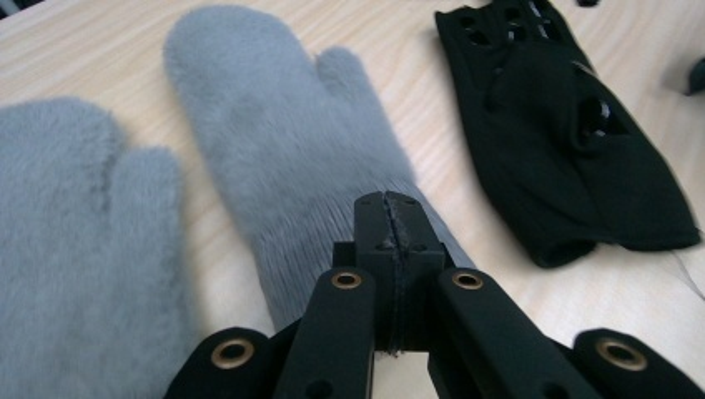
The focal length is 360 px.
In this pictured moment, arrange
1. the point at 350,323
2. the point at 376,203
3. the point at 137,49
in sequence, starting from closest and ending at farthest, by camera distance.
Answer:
the point at 350,323
the point at 376,203
the point at 137,49

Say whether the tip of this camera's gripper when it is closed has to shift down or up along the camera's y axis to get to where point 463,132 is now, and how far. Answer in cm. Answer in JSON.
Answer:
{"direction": "up", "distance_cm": 4.7}

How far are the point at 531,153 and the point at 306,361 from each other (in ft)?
0.587

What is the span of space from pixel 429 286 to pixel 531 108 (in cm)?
16.8

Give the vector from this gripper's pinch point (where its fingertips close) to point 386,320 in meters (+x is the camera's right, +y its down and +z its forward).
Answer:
(-0.002, 0.019, -0.034)

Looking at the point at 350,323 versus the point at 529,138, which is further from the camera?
the point at 529,138

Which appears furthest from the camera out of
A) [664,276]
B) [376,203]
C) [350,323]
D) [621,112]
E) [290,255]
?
[621,112]

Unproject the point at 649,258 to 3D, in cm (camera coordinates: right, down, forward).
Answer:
(14.4, 2.8, 17.3)

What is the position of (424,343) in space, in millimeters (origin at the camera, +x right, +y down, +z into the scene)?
(16, 32, 80)

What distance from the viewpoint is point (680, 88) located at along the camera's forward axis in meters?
0.231

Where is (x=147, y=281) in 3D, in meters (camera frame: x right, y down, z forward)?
(-0.085, 0.034, 0.149)

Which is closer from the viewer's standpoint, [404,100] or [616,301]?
[616,301]

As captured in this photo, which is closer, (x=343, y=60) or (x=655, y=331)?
(x=655, y=331)

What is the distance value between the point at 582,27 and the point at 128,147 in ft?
1.034

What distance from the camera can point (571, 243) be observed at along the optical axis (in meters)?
0.165

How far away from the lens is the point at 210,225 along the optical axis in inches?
6.99

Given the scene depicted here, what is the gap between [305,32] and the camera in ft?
0.826

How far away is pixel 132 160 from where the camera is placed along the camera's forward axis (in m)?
0.185

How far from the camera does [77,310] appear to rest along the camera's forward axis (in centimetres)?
14.1

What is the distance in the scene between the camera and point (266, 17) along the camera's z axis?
0.740 feet

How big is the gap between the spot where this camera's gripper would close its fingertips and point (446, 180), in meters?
0.091

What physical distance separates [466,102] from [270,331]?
164 mm

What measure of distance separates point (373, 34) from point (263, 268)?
0.606 ft

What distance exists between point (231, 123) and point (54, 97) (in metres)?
0.124

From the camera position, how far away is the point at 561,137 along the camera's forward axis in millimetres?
191

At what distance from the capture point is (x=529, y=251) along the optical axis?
0.166m

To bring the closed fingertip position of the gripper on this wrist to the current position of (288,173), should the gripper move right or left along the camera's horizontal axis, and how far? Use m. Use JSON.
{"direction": "left", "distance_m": 0.040}
